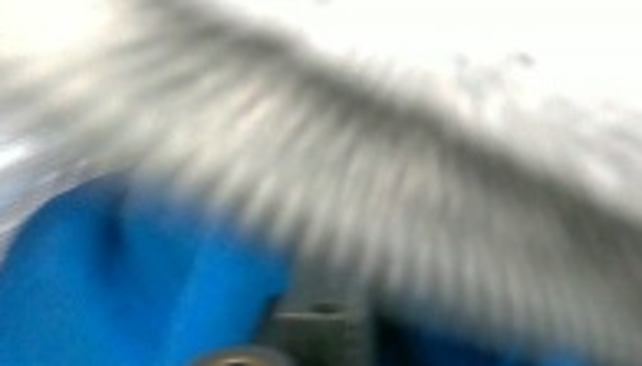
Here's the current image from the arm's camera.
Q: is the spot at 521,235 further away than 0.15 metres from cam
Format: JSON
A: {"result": false}
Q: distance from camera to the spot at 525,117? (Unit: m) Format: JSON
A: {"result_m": 0.064}
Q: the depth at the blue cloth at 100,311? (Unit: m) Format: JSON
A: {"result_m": 0.141}
